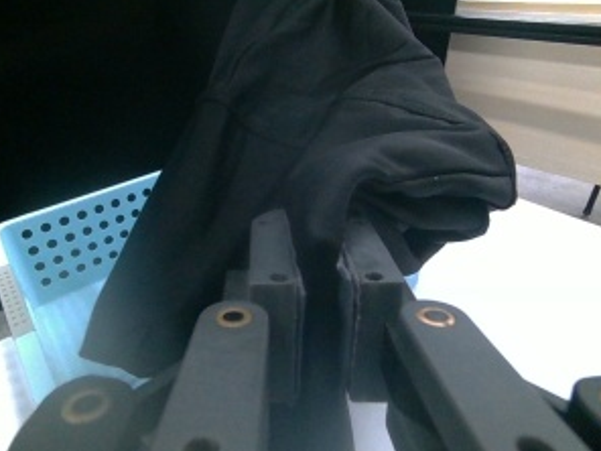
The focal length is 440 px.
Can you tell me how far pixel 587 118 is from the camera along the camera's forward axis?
131.2 cm

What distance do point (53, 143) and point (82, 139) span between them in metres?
0.04

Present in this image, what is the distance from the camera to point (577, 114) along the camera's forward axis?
1326 mm

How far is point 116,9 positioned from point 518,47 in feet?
3.97

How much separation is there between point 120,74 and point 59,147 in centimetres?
13.8

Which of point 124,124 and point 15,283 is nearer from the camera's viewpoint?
point 15,283

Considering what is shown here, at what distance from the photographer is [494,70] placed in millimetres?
1429

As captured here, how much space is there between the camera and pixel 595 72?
125.2 cm

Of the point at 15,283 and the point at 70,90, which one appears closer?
the point at 15,283

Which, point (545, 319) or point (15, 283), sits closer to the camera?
point (15, 283)

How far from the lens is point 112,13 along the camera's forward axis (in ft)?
1.92

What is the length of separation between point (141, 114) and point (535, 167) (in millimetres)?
1290

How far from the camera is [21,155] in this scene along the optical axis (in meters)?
0.58

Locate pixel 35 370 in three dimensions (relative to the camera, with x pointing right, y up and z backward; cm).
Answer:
(-13.3, -7.3, -21.1)

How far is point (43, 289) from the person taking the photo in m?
0.36

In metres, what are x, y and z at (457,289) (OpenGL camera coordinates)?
(0.130, -0.053, -0.378)

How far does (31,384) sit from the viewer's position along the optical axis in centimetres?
20.3
